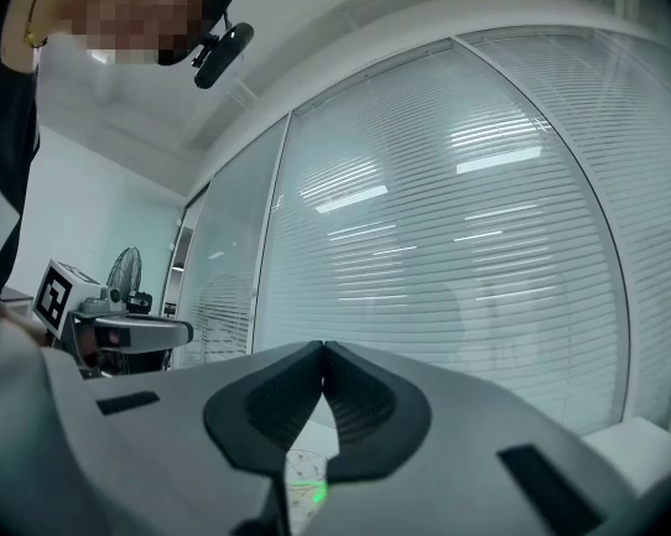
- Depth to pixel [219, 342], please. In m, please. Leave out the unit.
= 0.761
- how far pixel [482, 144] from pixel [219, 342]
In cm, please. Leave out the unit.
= 123.5
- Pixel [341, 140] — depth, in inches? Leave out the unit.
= 26.2
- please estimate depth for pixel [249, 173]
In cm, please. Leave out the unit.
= 98.7
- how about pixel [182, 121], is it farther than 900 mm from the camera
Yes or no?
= Yes
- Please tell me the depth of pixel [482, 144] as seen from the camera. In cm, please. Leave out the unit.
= 38.7
